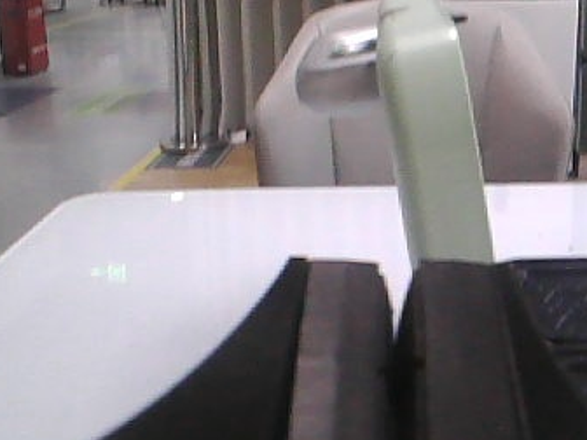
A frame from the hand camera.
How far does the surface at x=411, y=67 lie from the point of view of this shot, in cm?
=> 30.3
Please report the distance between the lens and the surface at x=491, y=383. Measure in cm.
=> 8.7
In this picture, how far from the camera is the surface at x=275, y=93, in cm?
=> 127.8
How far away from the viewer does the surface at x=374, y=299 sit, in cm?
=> 10.4
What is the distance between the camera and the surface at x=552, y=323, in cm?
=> 49.2
